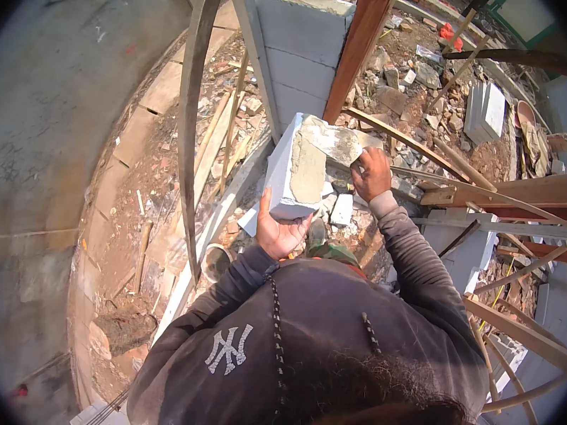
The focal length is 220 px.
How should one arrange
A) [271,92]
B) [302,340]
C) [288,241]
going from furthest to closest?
[271,92] → [288,241] → [302,340]

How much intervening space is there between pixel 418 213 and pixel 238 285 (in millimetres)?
1397

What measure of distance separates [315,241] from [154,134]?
1.75 meters

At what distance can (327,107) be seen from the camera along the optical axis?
704mm

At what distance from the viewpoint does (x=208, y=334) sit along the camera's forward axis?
0.24 meters

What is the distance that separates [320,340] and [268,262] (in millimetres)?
253

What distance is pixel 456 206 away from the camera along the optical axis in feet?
2.96

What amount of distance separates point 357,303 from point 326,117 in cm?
69.6

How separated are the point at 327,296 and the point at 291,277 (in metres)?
0.09

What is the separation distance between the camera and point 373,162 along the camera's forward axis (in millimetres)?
449

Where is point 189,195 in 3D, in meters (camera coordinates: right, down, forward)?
(-0.295, -0.053, 0.640)

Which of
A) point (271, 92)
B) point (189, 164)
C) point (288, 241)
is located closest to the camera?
point (288, 241)

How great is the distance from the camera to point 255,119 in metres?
1.64

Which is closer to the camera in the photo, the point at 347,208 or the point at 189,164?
the point at 189,164

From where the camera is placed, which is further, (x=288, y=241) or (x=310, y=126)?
(x=288, y=241)

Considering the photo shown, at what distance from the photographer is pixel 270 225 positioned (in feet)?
1.51

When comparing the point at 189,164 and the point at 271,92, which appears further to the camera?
the point at 271,92

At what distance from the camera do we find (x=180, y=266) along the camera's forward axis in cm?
146.8

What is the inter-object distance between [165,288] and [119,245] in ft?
2.29

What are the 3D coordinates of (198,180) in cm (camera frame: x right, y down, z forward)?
(-65.0, -25.0, 157.9)

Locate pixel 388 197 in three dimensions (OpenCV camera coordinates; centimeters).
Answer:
(24.2, -3.4, 46.3)

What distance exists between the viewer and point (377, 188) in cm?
45.6

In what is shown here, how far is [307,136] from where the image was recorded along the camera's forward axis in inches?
16.16
